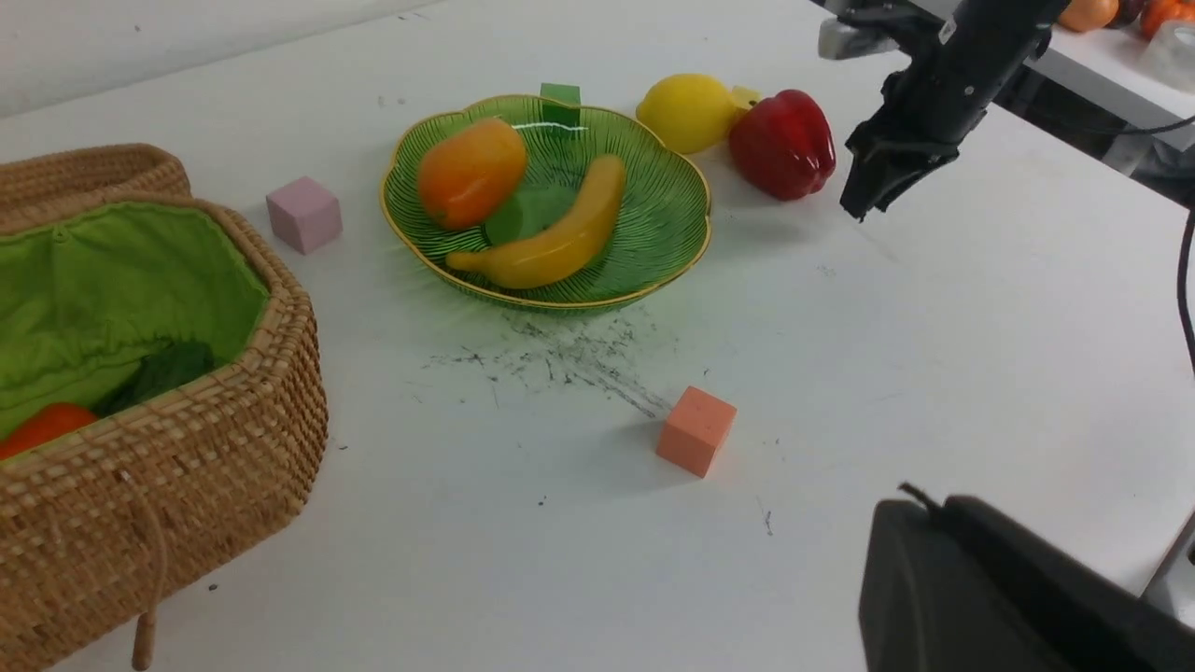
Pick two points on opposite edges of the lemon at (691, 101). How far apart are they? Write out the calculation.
Actual span ≈ 7.2 cm
Opposite edges: (665, 78), (726, 133)
Span in the image = √((726 − 665)² + (133 − 78)²) = 82 px
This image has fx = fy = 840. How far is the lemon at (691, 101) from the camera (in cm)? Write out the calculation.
Distance from the camera = focal length × actual span ÷ span in the image = 840 × 7.2 ÷ 82 = 73.8 cm
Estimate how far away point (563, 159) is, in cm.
72.3
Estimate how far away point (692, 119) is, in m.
0.736
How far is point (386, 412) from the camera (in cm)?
53.9
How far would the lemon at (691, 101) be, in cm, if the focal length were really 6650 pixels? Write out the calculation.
Distance from the camera = focal length × actual span ÷ span in the image = 6650 × 7.2 ÷ 82 = 583.9 cm
